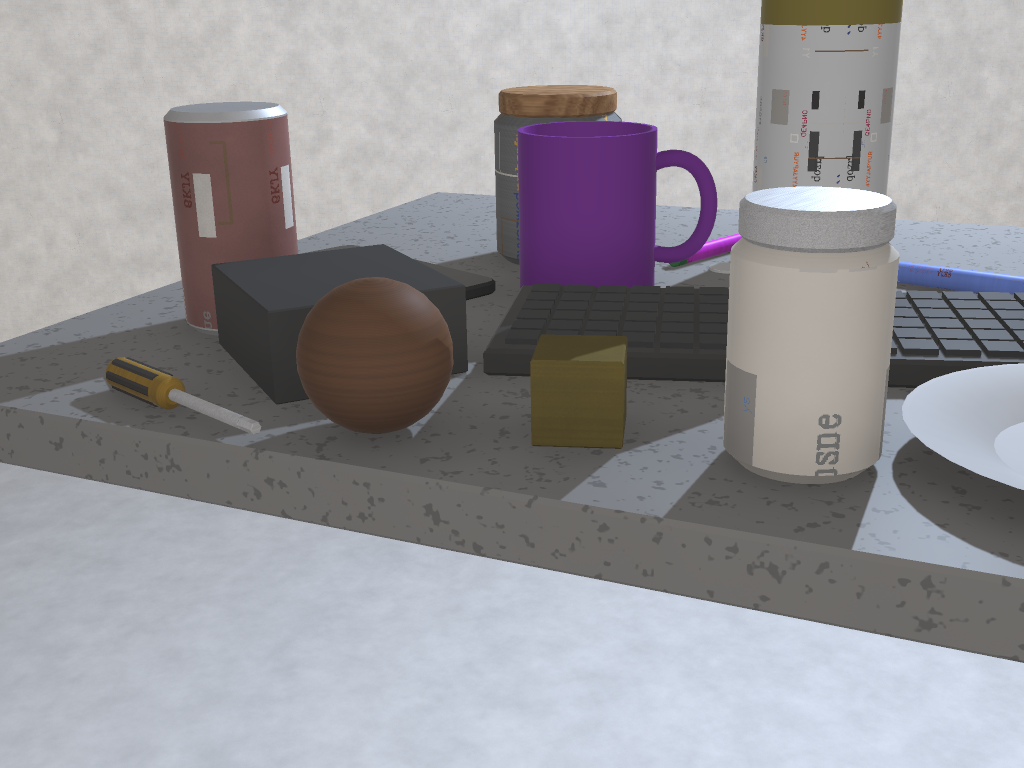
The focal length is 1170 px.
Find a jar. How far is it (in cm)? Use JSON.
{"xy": [810, 332], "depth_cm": 42.2}
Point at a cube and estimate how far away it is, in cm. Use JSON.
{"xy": [579, 391], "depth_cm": 47.8}
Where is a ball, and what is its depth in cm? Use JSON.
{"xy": [374, 355], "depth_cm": 46.8}
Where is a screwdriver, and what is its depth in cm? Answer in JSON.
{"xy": [167, 392], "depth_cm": 53.2}
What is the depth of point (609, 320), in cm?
60.8
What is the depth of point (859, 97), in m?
0.730
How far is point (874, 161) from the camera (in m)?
0.750
